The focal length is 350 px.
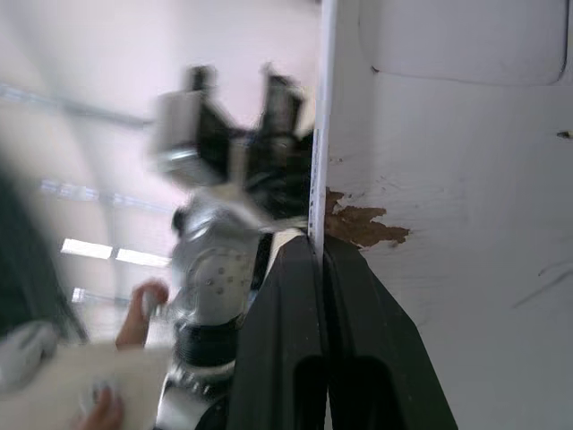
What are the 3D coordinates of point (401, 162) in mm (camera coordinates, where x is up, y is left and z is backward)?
(17, -39, -114)

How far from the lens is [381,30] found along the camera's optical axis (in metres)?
0.117

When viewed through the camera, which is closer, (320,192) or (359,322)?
(359,322)

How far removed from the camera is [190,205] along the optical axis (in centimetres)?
24.1

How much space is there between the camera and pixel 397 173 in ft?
0.372

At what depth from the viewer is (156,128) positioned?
17.7 centimetres

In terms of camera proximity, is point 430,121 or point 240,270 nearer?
point 430,121

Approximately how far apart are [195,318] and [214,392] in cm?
5.9

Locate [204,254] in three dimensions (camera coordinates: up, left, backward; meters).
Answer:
(-0.030, 0.057, -0.262)

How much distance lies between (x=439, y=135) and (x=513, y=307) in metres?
0.062

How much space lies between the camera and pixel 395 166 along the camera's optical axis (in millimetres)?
114

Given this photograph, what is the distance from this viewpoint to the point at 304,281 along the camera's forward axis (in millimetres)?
71

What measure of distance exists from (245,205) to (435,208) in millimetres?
120

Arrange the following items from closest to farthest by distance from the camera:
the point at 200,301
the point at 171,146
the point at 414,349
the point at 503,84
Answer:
the point at 414,349, the point at 503,84, the point at 171,146, the point at 200,301

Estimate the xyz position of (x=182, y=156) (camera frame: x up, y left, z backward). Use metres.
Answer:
(0.028, 0.048, -0.170)

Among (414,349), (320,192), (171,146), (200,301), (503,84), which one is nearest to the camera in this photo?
(414,349)

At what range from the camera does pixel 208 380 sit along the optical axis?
27.2 centimetres

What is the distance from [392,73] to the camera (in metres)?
0.118

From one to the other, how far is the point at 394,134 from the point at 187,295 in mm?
205

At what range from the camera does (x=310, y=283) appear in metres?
0.070

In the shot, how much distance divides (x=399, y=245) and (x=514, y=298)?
0.044 m

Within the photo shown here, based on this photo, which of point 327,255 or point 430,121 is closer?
point 327,255

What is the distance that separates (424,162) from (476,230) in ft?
0.092
